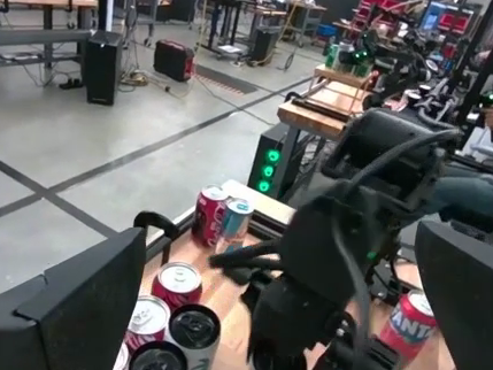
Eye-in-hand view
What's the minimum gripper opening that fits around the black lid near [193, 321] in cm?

Approximately 5.2 cm.

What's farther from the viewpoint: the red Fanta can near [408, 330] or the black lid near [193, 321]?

The red Fanta can.

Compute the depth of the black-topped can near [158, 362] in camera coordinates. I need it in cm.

Approximately 33.6 cm.

